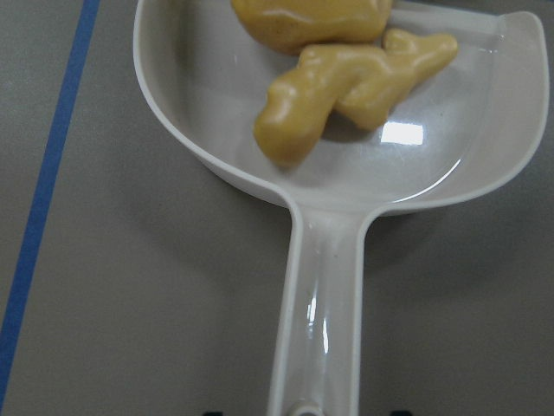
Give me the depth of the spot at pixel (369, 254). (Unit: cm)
roughly 23.2 cm
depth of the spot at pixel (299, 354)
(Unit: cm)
roughly 16.0 cm
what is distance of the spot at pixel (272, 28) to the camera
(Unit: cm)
roughly 21.7 cm
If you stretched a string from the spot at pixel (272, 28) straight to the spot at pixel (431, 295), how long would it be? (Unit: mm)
roughly 173 mm
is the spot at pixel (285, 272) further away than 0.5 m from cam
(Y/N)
N
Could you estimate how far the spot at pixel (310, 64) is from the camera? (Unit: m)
roughly 0.212 m
